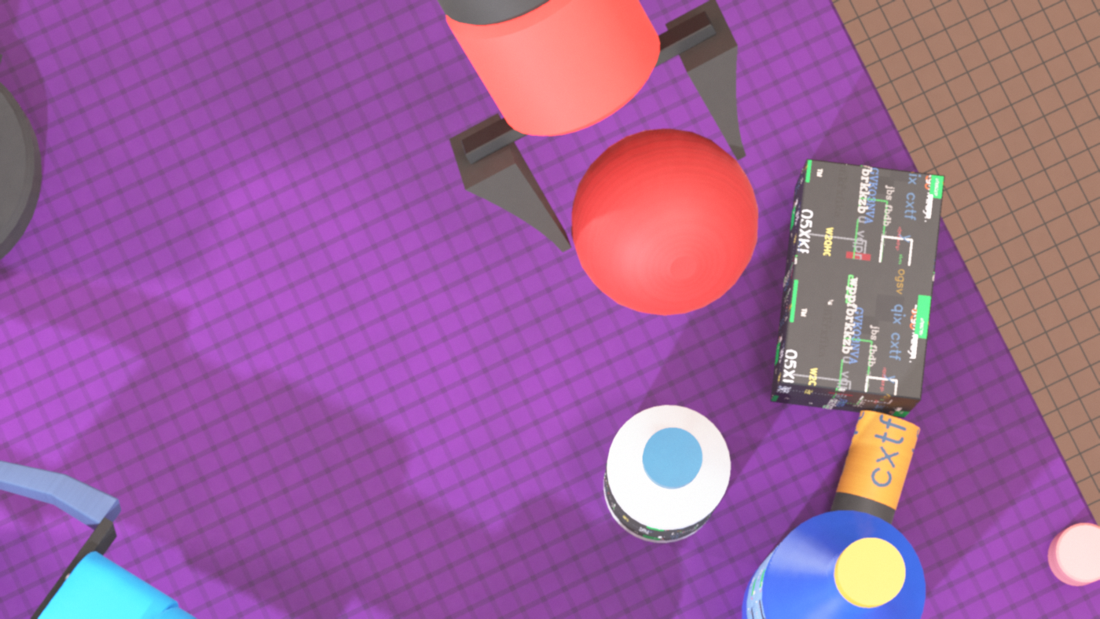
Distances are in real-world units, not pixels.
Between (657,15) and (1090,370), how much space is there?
0.941m

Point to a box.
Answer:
[858, 288]

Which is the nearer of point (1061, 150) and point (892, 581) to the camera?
point (892, 581)

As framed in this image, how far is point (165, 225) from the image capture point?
175.7 centimetres

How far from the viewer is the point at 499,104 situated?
1.362m

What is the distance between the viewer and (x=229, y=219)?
175.8cm

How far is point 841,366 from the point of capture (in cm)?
166.8

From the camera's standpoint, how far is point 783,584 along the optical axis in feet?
5.013

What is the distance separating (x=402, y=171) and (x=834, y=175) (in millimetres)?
242

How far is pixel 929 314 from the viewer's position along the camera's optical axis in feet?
5.490

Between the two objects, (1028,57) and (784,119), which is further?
(1028,57)

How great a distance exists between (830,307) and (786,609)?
20.7 centimetres

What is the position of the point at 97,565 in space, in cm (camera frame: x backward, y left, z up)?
(-158.5, 22.3, -12.6)

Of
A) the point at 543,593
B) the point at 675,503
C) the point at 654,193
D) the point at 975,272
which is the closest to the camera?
the point at 654,193

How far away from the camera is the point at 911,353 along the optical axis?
167.0cm

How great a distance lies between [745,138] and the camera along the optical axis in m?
1.767

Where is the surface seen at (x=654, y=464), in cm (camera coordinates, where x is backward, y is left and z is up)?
(-160.1, -5.2, -7.7)

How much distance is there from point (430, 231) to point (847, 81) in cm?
24.4

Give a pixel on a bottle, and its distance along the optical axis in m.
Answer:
(838,573), 1.429 m
